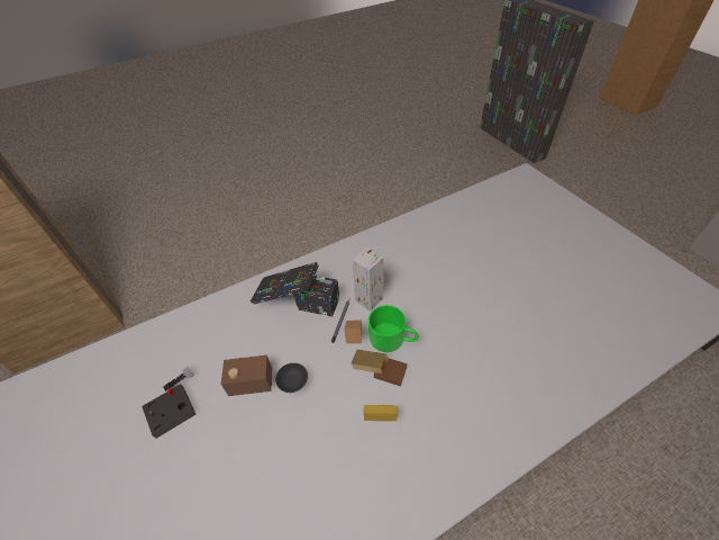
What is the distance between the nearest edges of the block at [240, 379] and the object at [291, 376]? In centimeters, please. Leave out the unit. 1.3
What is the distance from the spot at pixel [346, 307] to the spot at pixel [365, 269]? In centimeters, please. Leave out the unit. 16.6
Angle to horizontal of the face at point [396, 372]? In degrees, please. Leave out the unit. 1
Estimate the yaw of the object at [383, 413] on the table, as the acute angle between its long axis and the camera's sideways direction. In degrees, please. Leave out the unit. 2
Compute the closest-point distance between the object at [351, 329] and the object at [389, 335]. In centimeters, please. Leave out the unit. 1.8
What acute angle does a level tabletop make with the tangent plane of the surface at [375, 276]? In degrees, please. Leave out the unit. 90
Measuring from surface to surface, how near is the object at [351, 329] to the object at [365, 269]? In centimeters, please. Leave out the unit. 3.6
